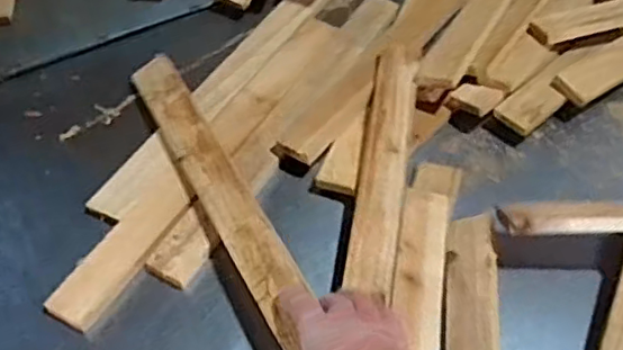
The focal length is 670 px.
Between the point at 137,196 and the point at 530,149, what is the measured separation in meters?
0.476

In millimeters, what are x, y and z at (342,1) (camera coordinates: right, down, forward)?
(46, -254, 986)

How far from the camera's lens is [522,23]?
2.875 feet

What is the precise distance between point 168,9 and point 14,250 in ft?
1.401

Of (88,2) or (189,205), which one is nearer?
(189,205)

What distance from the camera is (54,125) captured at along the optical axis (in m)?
0.844

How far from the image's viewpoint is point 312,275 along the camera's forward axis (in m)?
0.720

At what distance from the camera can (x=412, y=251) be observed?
2.246ft

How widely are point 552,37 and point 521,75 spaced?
136 mm

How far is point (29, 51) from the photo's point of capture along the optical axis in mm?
939

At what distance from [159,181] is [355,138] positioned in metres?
0.230

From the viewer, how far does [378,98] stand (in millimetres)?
805

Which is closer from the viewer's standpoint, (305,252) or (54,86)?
(305,252)

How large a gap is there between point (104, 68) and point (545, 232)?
23.82 inches

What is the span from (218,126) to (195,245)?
0.565 ft

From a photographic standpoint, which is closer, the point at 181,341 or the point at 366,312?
the point at 366,312

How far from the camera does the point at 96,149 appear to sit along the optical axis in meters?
0.824

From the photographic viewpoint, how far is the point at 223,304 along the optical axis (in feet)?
2.250

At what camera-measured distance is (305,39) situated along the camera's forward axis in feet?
3.040

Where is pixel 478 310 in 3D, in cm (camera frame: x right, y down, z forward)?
(16.0, 13.0, 63.4)

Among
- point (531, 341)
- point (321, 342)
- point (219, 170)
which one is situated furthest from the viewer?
point (219, 170)

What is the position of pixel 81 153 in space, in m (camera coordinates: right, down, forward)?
(-0.275, -0.025, 0.819)

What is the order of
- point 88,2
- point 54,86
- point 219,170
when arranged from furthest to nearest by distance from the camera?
point 88,2, point 54,86, point 219,170
